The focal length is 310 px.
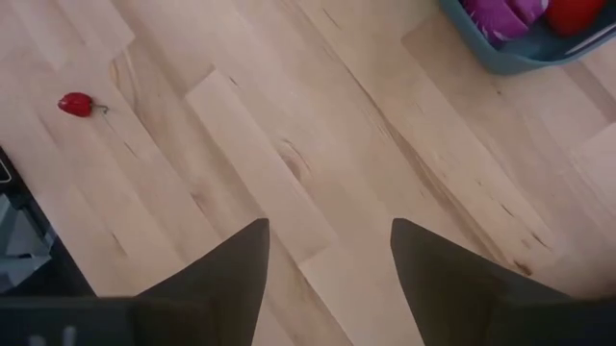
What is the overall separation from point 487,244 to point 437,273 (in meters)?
0.207

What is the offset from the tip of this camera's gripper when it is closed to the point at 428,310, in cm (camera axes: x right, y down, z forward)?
(2.2, 1.7, -2.7)

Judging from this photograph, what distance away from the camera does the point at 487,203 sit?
0.808ft

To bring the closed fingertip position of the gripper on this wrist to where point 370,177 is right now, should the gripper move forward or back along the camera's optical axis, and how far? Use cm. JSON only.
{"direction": "forward", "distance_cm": 15.3}

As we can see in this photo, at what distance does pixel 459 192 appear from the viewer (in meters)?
0.250

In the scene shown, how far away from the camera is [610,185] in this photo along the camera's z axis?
231mm

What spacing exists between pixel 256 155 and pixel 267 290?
0.123m

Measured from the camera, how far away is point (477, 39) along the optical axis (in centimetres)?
21.3

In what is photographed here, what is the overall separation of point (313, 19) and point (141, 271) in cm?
28.7

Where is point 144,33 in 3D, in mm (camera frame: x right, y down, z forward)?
(-154, -137, 297)

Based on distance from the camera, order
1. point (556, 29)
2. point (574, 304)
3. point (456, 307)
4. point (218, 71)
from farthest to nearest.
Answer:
point (218, 71) → point (556, 29) → point (456, 307) → point (574, 304)

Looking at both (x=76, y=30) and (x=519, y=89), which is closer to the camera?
(x=519, y=89)

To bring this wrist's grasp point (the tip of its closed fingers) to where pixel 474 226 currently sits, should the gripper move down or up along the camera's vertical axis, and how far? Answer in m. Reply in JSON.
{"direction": "down", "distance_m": 0.022}

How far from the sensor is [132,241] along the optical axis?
30.6cm

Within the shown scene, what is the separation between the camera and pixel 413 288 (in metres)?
0.090

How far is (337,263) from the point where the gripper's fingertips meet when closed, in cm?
17.1

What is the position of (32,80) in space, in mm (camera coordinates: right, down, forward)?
(-286, -100, 323)

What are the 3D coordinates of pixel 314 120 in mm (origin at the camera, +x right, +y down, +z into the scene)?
(7, -47, 269)

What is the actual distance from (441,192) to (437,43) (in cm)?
12.0

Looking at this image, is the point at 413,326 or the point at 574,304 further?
the point at 413,326

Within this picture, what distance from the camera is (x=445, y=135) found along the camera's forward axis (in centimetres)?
25.0

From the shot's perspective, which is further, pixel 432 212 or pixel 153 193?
pixel 153 193

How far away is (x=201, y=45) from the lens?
28.7cm

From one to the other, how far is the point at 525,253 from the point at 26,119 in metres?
0.488

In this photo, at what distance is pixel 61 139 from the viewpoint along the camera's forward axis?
1.045 feet

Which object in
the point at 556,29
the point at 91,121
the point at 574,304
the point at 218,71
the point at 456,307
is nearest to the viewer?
the point at 574,304

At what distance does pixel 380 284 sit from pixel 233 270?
0.730 feet
